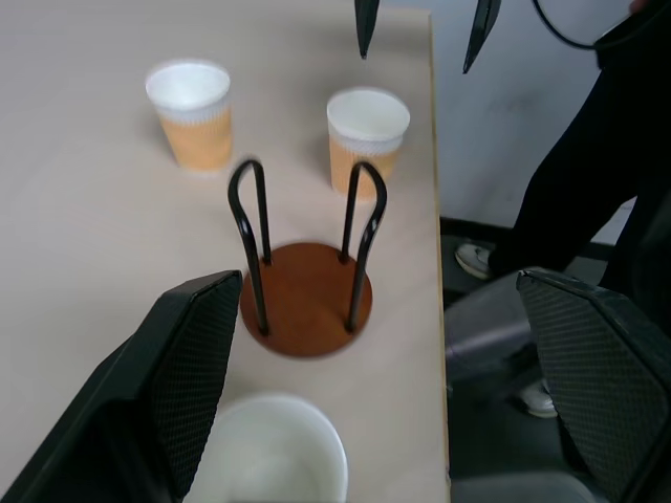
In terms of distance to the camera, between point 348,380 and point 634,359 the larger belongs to point 348,380.
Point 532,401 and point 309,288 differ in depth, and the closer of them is point 309,288.
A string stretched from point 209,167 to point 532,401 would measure 900mm.
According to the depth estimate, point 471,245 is 1188mm from the camera.
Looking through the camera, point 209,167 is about 401mm away.
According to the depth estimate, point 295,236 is 368mm from the camera.
